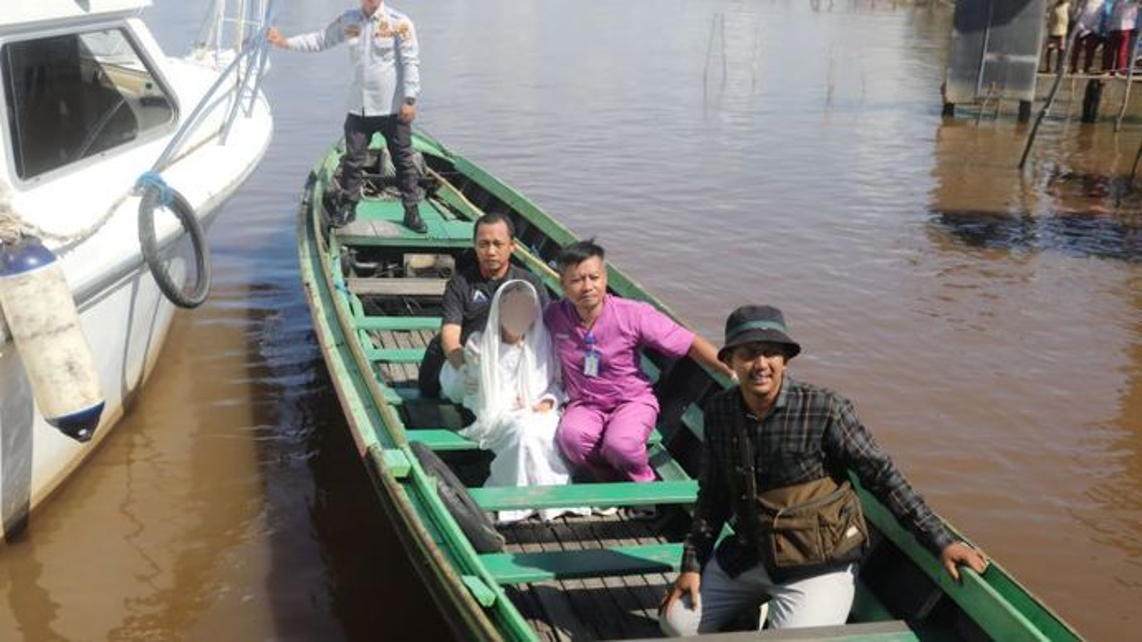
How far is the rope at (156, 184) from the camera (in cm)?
547.3
